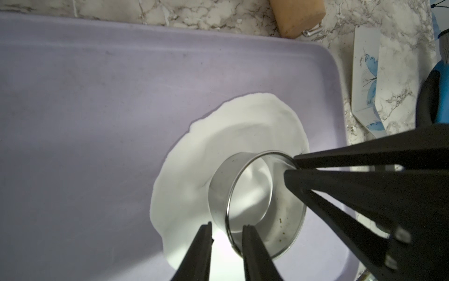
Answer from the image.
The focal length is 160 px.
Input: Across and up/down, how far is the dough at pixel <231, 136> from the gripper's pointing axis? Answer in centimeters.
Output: 0.4 right and 3.0 up
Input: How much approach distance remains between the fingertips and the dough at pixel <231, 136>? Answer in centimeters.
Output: 6.4
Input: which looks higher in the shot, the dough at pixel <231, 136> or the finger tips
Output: the dough at pixel <231, 136>
